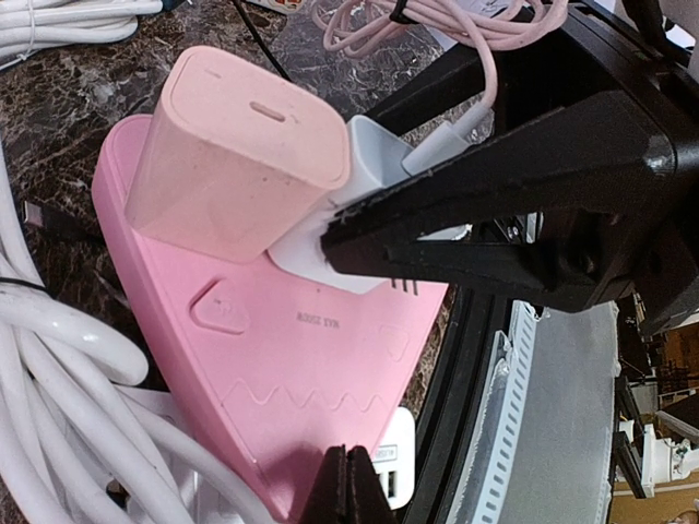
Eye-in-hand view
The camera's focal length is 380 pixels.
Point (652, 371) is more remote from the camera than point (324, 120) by 2.52 meters.
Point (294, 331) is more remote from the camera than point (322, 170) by 0.03 meters.
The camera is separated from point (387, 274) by 0.10 meters.
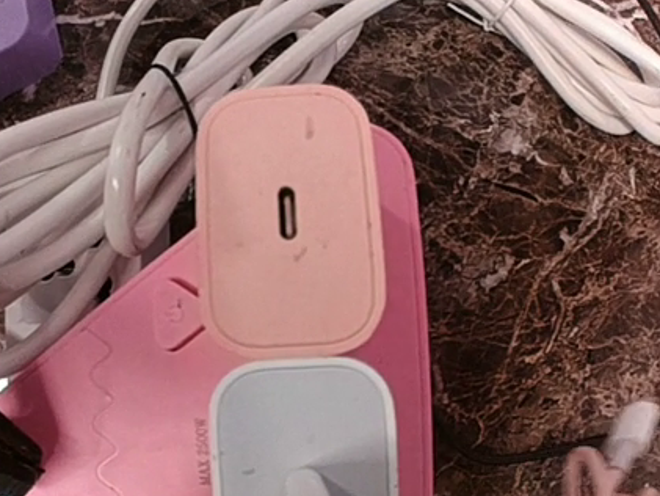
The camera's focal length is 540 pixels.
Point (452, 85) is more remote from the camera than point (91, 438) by 0.08 meters.
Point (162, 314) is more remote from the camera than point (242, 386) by 0.04 meters.
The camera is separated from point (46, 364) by 0.11 meters.
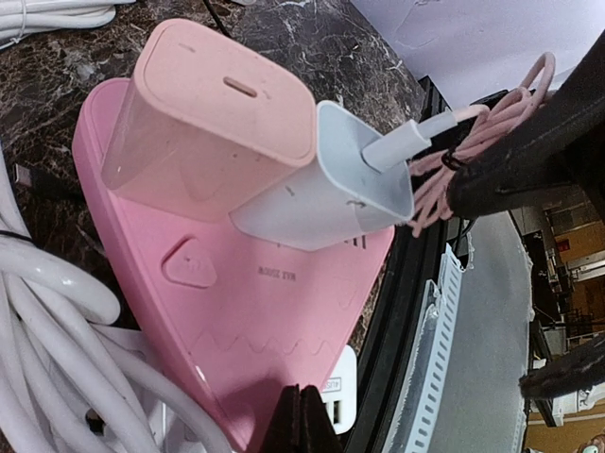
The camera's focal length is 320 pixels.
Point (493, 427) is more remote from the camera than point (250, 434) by 0.25 meters.
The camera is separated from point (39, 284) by 0.06 meters.
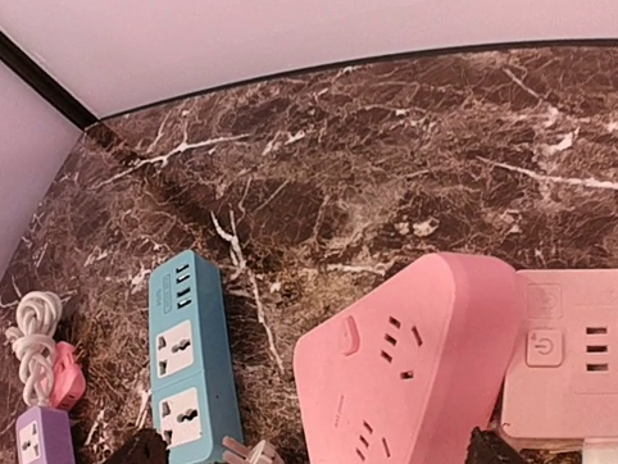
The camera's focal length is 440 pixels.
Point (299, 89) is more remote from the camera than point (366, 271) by 0.14 meters.
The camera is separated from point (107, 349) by 0.36 meters.
